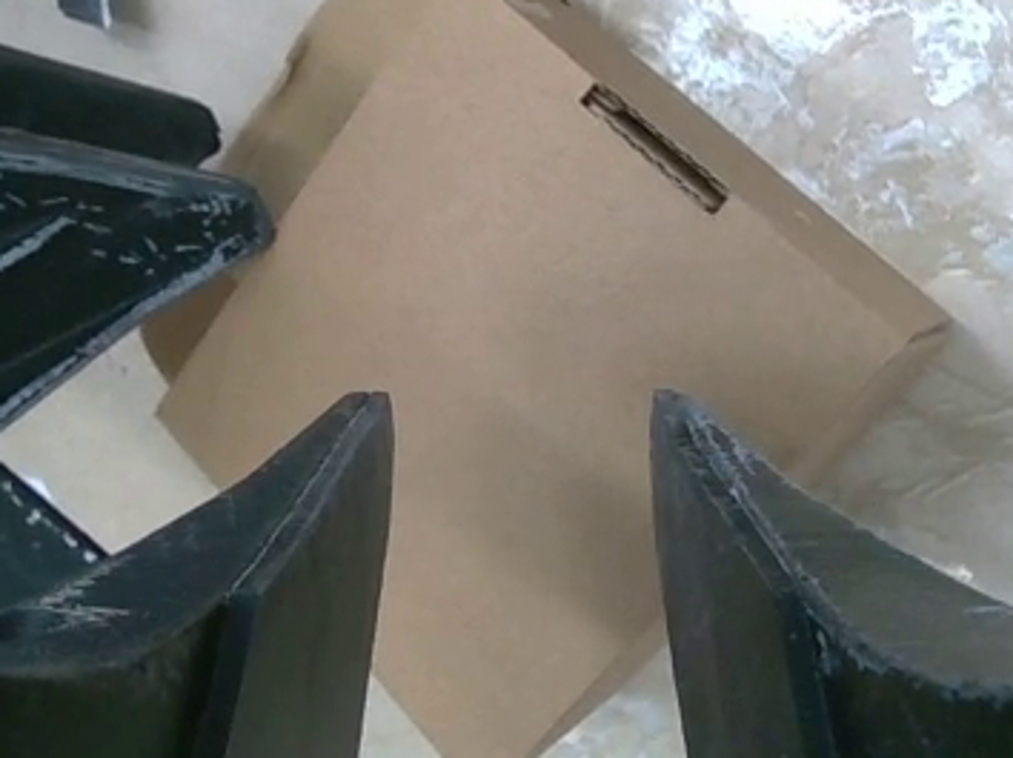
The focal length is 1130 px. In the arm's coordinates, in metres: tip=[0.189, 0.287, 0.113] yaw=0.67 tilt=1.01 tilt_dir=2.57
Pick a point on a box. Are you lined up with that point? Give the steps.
Box: at (525, 244)
Going straight down, the gripper lands at: (629, 403)
Offset right in the picture ≈ -0.019 m
Offset up in the picture ≈ 0.026 m
Picture right, in the arm's axes = (cos(yaw), sin(yaw)) = (cos(0.67), sin(0.67)) = (0.784, 0.621)
Picture up, in the arm's axes = (-sin(yaw), cos(yaw)) = (-0.621, 0.784)
Move = offset right × picture right + offset up × picture up = -0.019 × (0.784, 0.621) + 0.026 × (-0.621, 0.784) = (-0.031, 0.009) m
New position = tip + move = (0.189, 0.287) + (-0.031, 0.009) = (0.158, 0.296) m
Distance to move = √((-0.031)² + 0.009²) = 0.032 m
Lined up (within 0.02 m)? 0.032 ≥ 0.02, so no
